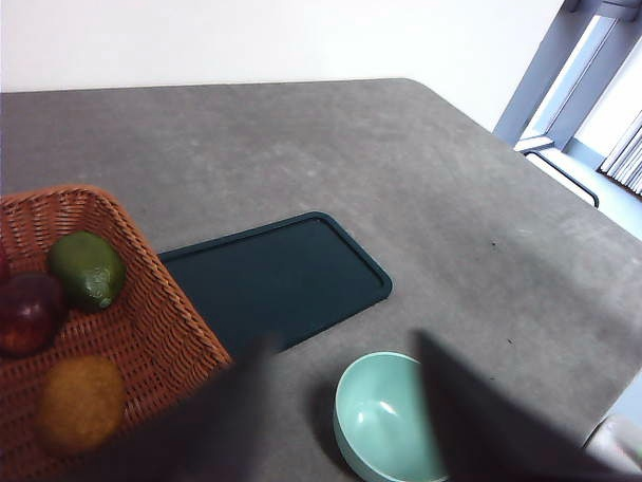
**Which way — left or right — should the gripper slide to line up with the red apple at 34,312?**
left

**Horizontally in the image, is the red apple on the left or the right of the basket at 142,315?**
left

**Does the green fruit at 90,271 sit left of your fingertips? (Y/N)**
Y

